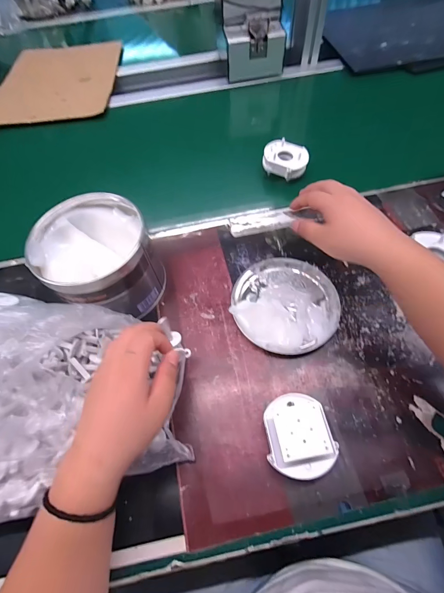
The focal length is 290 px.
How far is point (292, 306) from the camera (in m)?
0.352
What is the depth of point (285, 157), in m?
0.468
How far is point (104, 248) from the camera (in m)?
0.310
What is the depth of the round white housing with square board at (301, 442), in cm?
28.1
